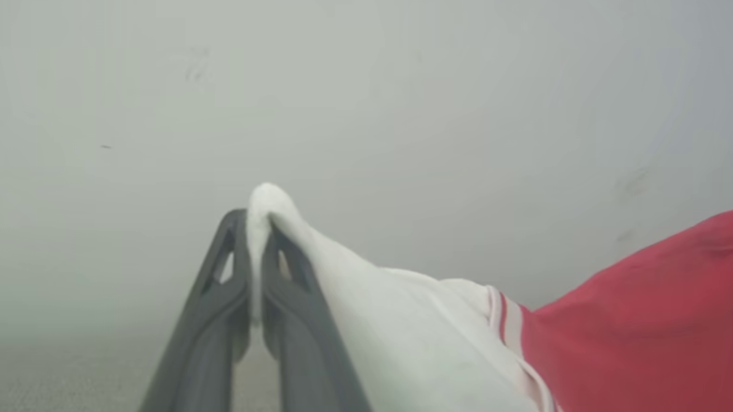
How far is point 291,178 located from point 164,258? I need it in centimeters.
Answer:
Approximately 20.5 cm
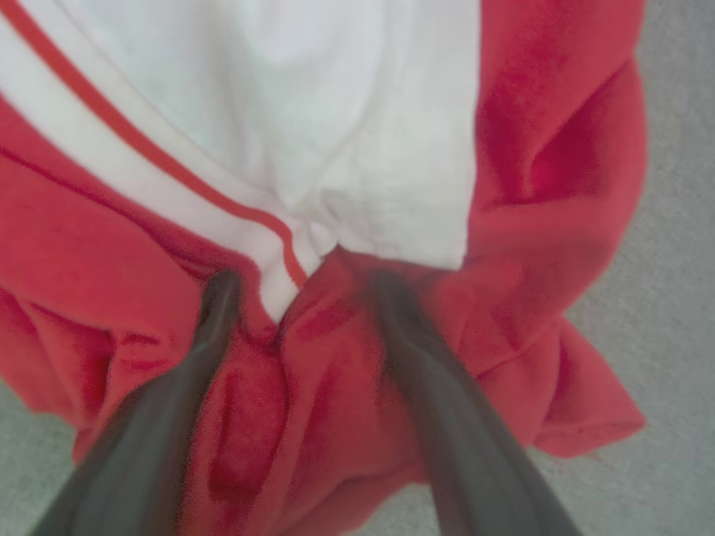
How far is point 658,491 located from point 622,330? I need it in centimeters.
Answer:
Approximately 7.1 cm
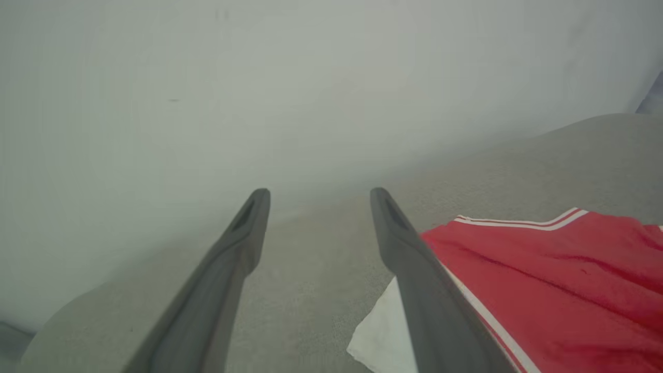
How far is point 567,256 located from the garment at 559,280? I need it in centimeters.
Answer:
Approximately 3.6 cm
